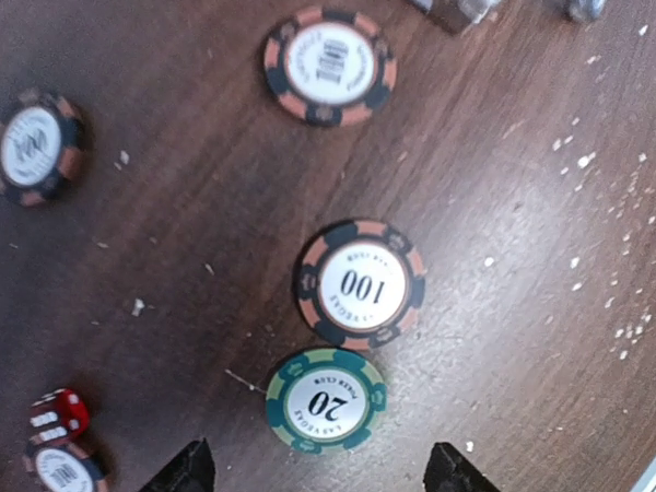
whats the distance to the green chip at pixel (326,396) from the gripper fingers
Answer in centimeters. 2.6 cm.
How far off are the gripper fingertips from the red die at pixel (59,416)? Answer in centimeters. Something like 8.8 cm.
